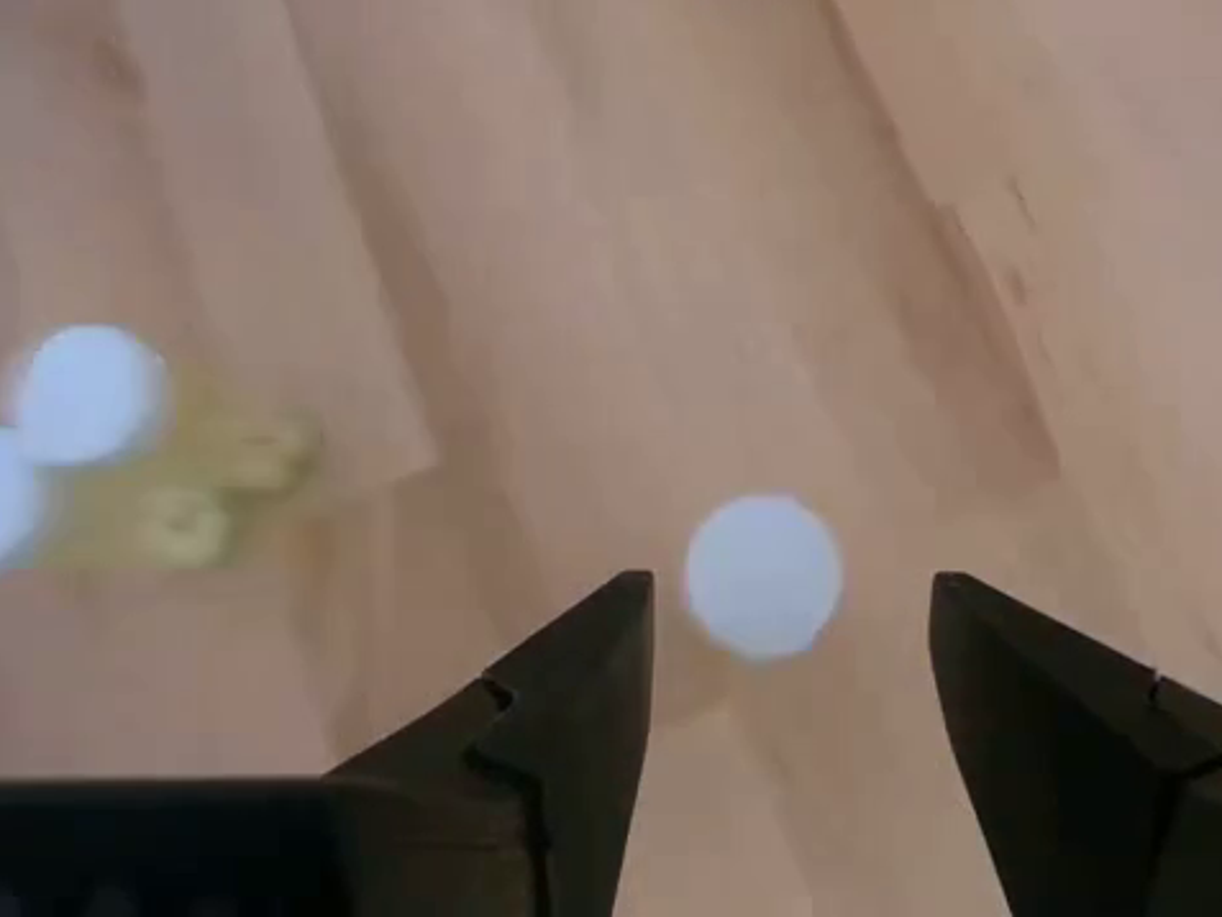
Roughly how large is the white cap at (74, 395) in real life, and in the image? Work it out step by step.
Real size: about 2.9 cm
Edges: (3, 395), (167, 395)
Apparent size = 167 - 3 = 164 px
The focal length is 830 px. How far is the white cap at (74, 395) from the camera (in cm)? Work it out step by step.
Distance from the camera = focal length * real size / apparent size = 830 * 2.9 / 164 = 14.7 cm
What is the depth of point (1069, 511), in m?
0.199
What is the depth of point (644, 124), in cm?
22.3
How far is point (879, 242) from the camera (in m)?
0.214
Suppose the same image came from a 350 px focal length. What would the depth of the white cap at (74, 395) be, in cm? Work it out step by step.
Distance from the camera = focal length * real size / apparent size = 350 * 2.9 / 164 = 6.2 cm
